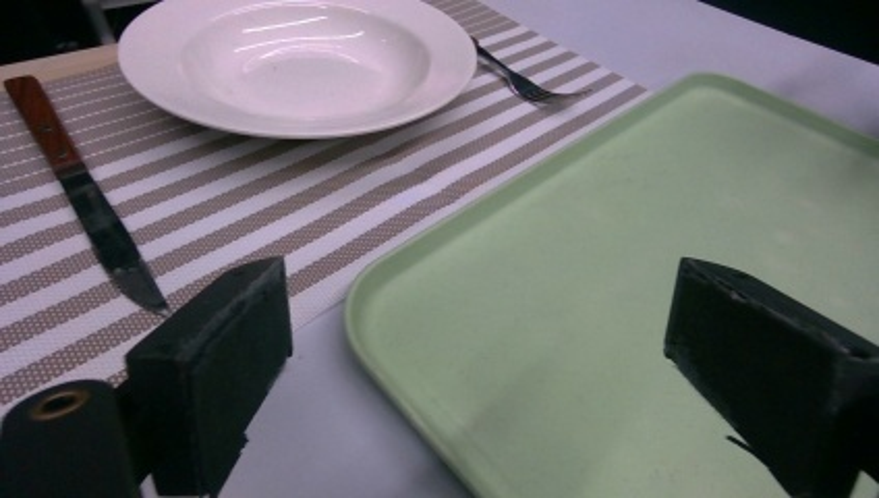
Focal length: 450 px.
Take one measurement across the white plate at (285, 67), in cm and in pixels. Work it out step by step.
Real size: about 19.3 cm
Edge pixels: (123, 69), (473, 69)
Size in pixels = 473 - 123 = 350 px
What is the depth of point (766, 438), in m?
0.07
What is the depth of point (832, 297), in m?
0.22
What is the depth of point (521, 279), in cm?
20.9
